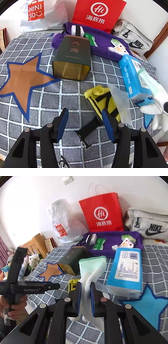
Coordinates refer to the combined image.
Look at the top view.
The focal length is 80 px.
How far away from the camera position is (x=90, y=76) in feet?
0.726

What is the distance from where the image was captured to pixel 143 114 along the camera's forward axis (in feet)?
0.679

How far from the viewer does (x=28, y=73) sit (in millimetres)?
172

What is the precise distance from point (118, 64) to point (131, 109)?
0.589 feet

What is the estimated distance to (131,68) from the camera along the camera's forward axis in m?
0.216

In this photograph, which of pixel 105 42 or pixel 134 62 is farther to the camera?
pixel 105 42

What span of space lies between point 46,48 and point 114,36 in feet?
1.229

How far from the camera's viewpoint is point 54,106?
6.02 inches

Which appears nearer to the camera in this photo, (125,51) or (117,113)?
(117,113)

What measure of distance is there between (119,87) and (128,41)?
0.361m

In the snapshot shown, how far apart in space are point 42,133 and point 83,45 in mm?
197

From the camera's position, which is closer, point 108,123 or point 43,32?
point 108,123

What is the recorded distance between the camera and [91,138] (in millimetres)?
141

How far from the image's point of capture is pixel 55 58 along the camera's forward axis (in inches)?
5.67

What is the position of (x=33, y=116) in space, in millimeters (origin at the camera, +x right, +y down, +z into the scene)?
(-105, 64, 130)

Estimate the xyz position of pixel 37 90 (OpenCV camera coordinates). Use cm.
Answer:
(-10.5, 1.4, 15.8)

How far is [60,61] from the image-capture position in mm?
143
